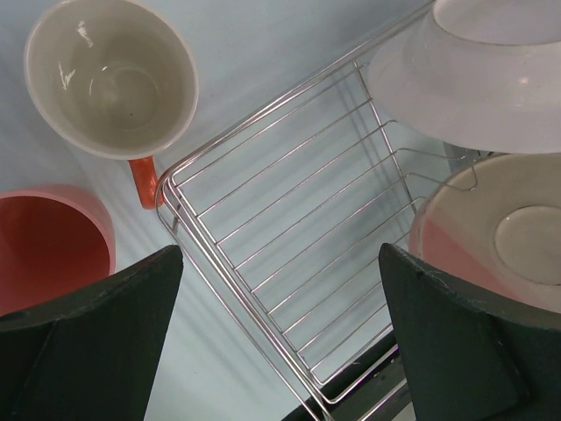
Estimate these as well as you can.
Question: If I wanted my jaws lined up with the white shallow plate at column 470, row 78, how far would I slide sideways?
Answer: 12.2 cm right

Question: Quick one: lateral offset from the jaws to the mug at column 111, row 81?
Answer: 12.8 cm left

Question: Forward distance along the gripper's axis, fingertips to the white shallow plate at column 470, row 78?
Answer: 12.4 cm

